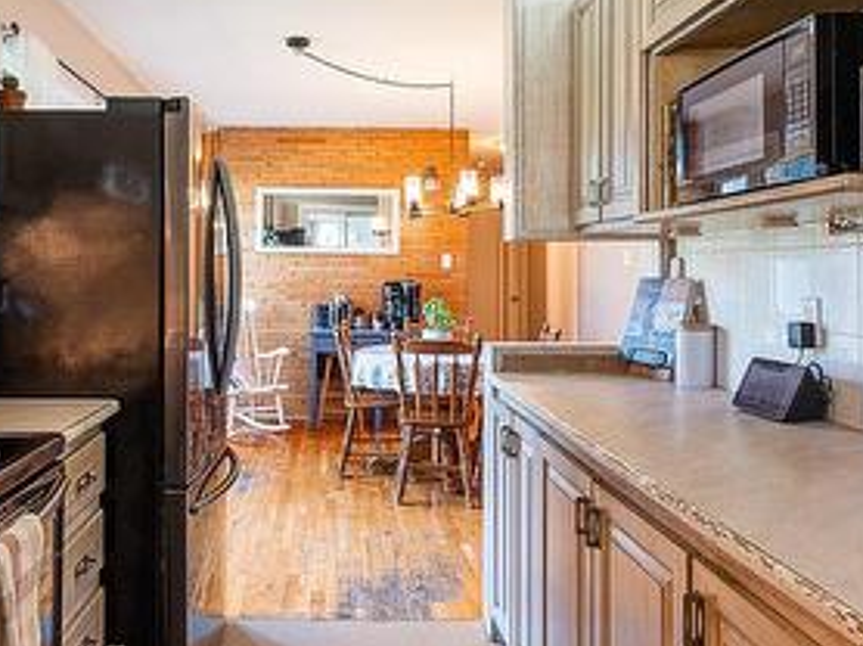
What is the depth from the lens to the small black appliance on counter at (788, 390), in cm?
178.5
